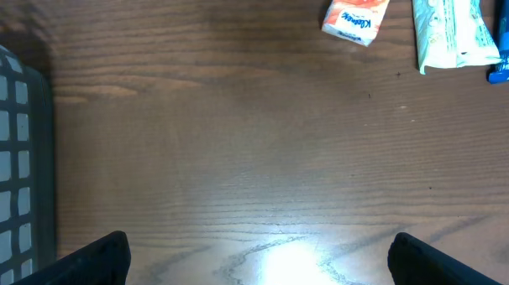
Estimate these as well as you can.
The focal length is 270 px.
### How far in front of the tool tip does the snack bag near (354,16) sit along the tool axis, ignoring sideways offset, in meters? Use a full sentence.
Ignoring sideways offset, the snack bag near (354,16) is ahead of the fingertips along the tool axis by 0.23 meters.

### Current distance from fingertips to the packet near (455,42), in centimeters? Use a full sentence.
From the end effector fingertips to the packet near (455,42) it is 30 centimeters.

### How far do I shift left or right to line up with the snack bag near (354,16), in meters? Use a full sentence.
The lateral shift required before the jaws line up with the snack bag near (354,16) is 0.10 meters right.

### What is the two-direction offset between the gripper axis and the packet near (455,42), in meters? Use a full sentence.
Aligning the claw with the packet near (455,42) in the end effector's frame takes 0.20 meters right and 0.05 meters up.

